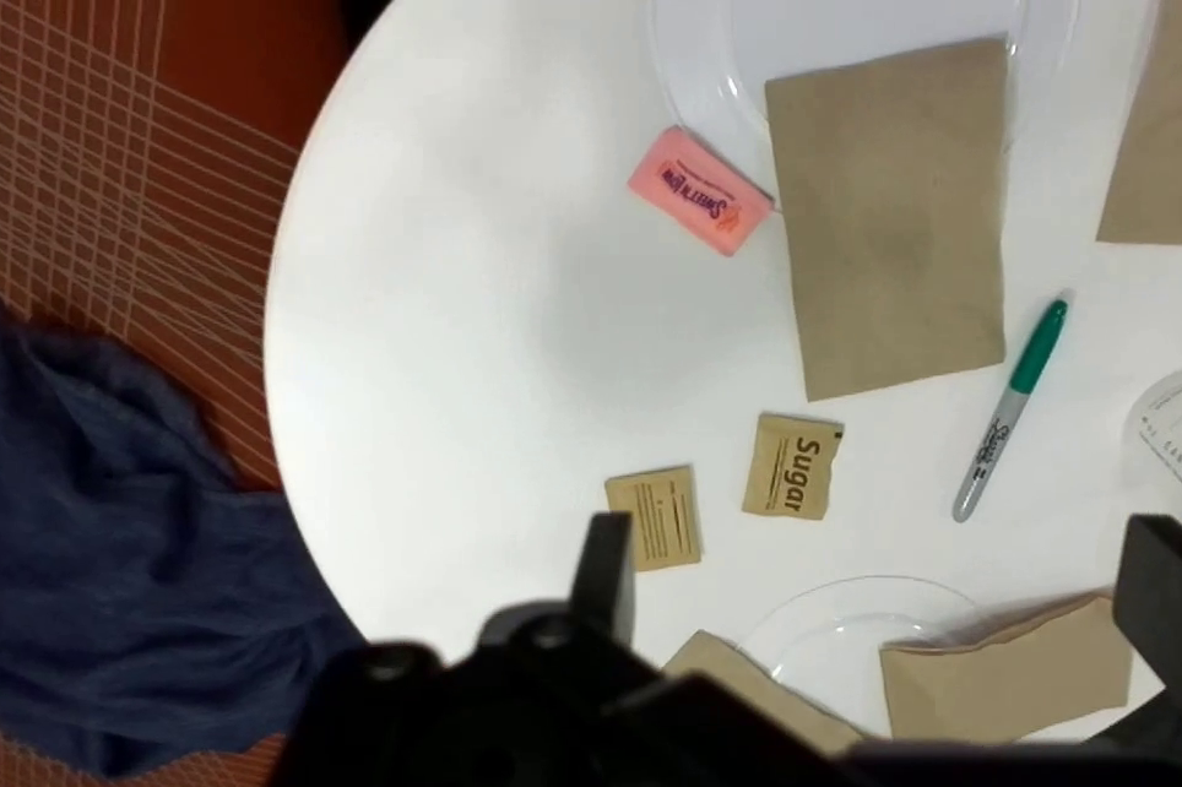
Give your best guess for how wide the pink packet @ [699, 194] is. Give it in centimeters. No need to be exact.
3
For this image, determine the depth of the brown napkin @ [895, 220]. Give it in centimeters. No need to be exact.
43
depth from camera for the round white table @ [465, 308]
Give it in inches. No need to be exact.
17
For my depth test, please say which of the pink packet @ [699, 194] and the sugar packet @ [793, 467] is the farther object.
sugar packet
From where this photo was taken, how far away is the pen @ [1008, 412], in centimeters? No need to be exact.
48
